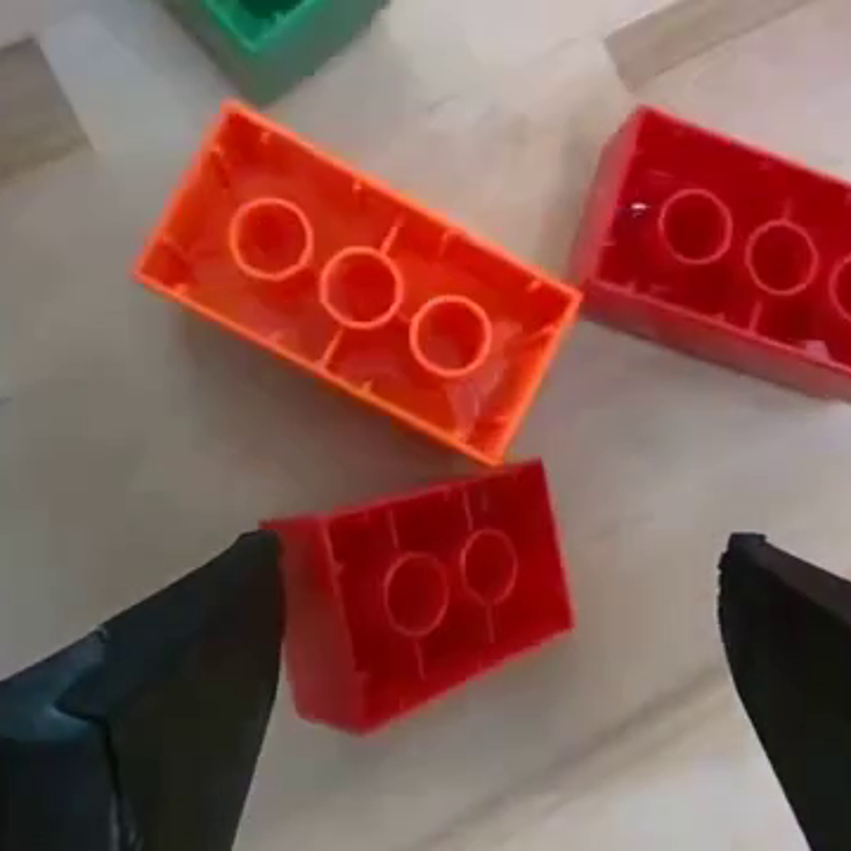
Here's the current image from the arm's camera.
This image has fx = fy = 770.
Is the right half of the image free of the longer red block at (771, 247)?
no
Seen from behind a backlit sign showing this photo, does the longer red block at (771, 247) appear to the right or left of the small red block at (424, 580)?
left
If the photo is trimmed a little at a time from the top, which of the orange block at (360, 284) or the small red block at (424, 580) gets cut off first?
the orange block
